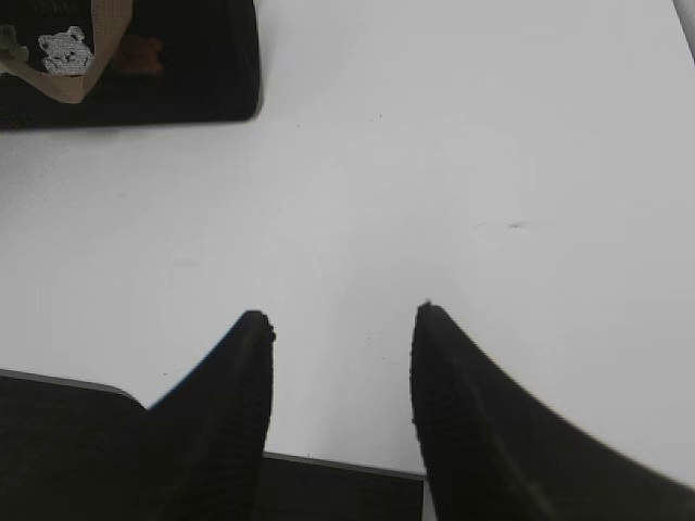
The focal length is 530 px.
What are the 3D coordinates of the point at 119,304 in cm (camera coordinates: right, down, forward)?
(-15.0, 4.1, 34.9)

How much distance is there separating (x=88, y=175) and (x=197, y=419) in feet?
1.248

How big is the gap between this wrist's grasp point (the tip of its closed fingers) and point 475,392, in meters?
0.043

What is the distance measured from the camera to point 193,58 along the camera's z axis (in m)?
0.389

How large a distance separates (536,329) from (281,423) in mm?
172

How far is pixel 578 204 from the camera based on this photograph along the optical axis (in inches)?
15.84

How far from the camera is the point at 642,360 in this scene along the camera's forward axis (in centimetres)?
33.9

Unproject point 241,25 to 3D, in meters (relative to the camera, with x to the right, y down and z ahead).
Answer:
(-0.079, -0.157, 0.390)

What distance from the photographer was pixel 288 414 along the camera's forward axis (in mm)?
315

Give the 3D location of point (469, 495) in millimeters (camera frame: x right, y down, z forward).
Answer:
(17, 37, 79)

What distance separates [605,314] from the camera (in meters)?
0.355

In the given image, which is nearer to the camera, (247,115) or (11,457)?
(11,457)

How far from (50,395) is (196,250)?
12.2 cm

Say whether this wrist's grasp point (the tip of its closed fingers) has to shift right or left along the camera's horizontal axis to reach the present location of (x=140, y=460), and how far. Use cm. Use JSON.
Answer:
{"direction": "left", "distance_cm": 2.4}

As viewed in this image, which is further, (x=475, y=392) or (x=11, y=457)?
(x=11, y=457)

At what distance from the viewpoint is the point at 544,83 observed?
0.471 m

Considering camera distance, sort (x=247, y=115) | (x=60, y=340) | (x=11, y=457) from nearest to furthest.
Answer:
(x=11, y=457) < (x=60, y=340) < (x=247, y=115)

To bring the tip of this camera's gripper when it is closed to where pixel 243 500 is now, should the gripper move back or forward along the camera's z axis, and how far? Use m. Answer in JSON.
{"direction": "back", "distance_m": 0.030}

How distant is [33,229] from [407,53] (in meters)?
0.338

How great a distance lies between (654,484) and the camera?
61 millimetres

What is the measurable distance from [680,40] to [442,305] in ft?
1.225

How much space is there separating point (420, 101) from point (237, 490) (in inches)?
16.15

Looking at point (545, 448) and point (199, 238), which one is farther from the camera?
point (199, 238)

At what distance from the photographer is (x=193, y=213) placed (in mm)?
388

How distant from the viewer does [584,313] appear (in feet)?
1.165

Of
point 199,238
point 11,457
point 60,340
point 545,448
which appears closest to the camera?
point 545,448

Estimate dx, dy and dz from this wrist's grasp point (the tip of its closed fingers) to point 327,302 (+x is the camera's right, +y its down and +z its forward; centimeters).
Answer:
(-1.4, 1.5, 23.3)
